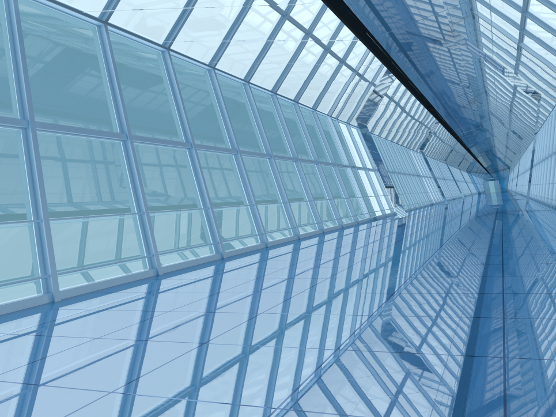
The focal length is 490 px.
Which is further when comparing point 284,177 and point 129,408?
point 284,177

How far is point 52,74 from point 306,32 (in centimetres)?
4859

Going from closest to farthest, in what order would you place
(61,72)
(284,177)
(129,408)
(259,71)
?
(129,408) → (259,71) → (284,177) → (61,72)

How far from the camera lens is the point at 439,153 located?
140 ft

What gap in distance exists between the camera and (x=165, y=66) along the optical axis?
10.5m

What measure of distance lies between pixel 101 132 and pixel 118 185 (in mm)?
38995

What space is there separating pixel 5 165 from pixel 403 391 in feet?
181

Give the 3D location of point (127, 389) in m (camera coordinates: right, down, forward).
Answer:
(-0.84, 0.96, 3.19)

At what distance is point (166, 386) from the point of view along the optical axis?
3.17 meters

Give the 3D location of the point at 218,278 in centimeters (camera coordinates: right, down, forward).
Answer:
(-83, 91, 739)

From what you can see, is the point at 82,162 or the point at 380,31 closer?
the point at 380,31

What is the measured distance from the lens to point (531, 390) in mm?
2720

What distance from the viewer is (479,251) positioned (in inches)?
321

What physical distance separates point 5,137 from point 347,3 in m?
52.5

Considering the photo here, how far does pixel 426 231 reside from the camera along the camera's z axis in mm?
12967

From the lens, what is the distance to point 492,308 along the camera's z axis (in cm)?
442

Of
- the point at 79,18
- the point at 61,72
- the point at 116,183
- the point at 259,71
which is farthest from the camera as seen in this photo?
the point at 61,72

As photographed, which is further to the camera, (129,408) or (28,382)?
(28,382)

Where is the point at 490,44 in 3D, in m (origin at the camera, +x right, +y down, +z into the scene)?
(4.64, -3.44, 10.06)

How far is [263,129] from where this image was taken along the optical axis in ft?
46.1

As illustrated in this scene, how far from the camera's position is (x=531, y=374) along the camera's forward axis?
293cm

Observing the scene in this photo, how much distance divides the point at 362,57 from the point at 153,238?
16.7 ft

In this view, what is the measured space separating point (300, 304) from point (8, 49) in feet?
183
